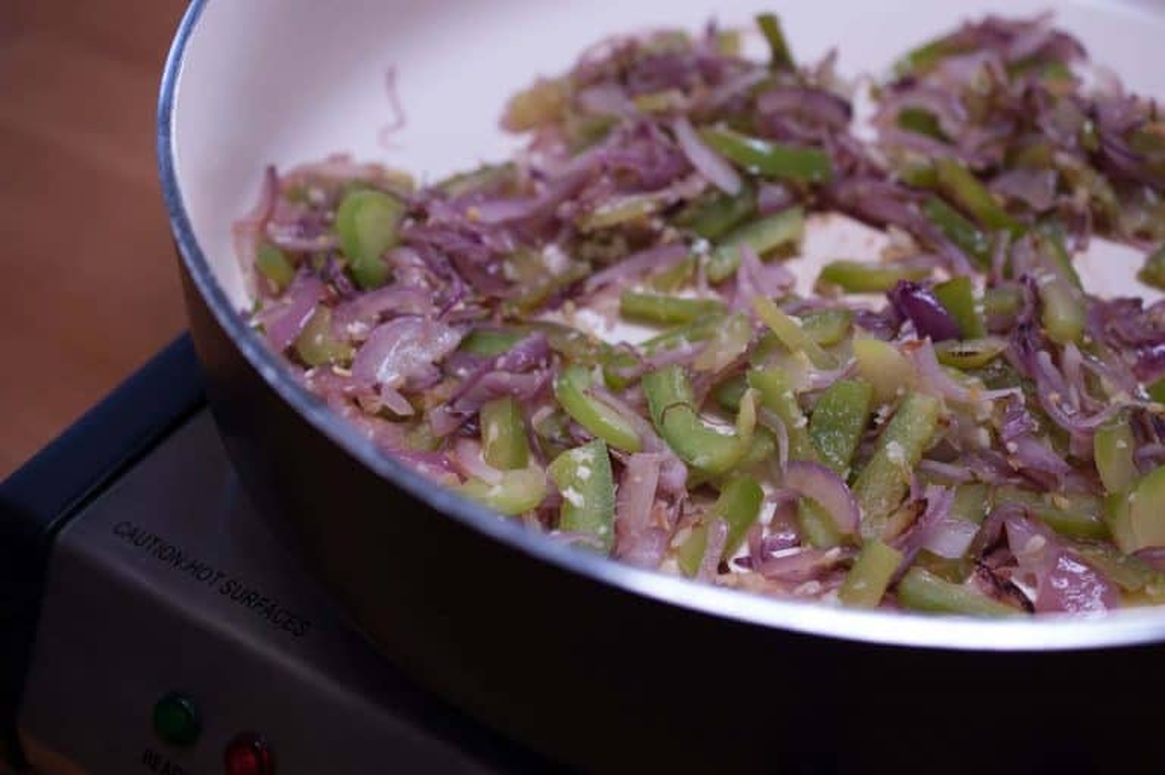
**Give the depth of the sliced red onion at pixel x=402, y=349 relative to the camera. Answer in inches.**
~19.4 inches

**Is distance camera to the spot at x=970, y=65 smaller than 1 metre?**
yes

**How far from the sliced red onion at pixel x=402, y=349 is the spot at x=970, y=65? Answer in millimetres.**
~214 millimetres

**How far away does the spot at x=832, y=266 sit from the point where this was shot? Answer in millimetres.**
~537 millimetres

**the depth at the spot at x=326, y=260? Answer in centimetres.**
~51.8 centimetres

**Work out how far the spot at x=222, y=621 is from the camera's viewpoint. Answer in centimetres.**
~44.6 centimetres

